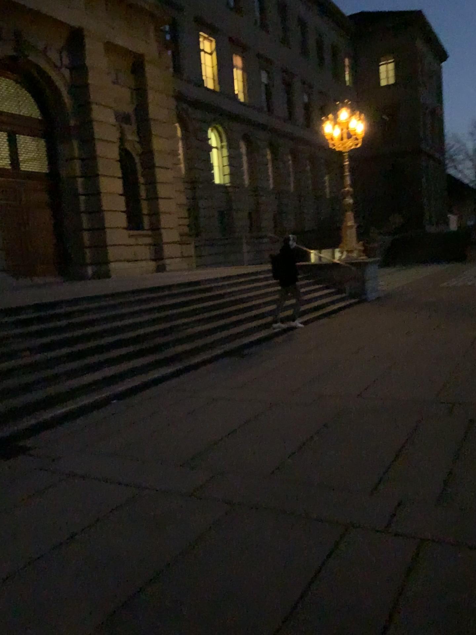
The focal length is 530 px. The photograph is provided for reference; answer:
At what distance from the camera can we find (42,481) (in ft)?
13.1

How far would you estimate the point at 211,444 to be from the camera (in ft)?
14.6

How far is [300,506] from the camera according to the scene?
10.6 ft

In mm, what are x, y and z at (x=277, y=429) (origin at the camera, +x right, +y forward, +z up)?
(360, 4676, -1048)

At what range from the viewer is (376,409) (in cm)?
495

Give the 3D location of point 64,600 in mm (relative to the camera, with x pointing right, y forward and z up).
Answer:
(-823, 2523, -1382)

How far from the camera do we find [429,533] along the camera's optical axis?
111 inches

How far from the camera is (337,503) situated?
10.6ft

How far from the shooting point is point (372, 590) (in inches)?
94.6

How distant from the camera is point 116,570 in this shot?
2.73m

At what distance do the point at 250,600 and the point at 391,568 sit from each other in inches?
27.7

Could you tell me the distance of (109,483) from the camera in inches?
151

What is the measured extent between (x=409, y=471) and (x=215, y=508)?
52.9 inches

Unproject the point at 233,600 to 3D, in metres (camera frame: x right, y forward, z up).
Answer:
(-0.02, 2.41, -1.32)
